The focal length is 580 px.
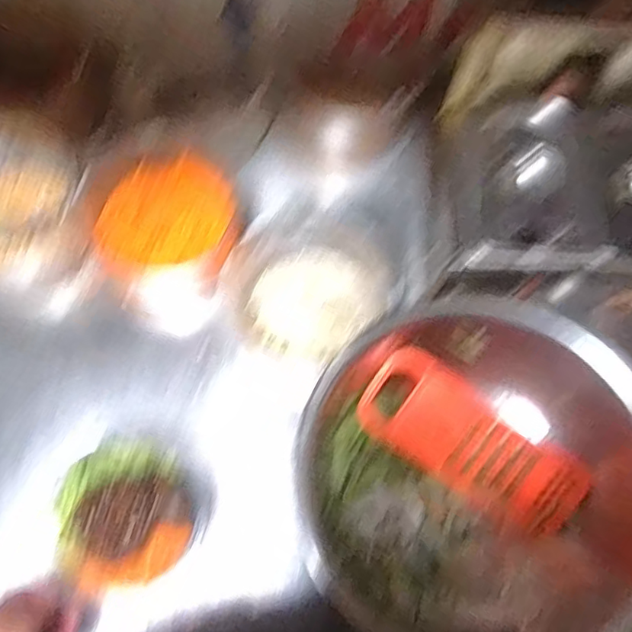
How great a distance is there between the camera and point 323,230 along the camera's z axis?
0.689m

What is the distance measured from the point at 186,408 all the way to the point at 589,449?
1.459 ft

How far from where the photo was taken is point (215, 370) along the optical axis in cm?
65.9

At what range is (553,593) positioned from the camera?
1.739 feet

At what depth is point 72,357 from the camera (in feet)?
2.137

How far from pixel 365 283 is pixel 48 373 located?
0.376 metres

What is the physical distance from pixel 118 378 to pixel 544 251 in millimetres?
464

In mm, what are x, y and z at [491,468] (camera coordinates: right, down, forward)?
(179, 157, 588)

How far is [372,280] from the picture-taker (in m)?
0.681

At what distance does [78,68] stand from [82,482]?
465 millimetres

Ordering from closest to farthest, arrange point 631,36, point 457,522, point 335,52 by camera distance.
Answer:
point 631,36 < point 457,522 < point 335,52

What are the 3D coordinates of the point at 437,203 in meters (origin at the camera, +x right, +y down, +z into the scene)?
(0.148, -0.136, 0.723)

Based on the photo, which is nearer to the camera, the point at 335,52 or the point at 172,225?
the point at 172,225

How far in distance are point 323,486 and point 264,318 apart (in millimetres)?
205

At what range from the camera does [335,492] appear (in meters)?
0.582

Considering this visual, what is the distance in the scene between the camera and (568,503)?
23.15 inches

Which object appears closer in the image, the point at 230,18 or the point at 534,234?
the point at 534,234

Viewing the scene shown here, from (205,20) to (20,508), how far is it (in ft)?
1.971

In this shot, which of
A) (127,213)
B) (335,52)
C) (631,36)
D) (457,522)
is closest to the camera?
(631,36)

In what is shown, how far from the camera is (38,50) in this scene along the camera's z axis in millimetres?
747

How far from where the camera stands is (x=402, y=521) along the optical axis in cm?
60.5

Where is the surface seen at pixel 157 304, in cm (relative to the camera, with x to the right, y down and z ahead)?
(-18.4, -1.2, 66.6)

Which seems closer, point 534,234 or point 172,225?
point 534,234
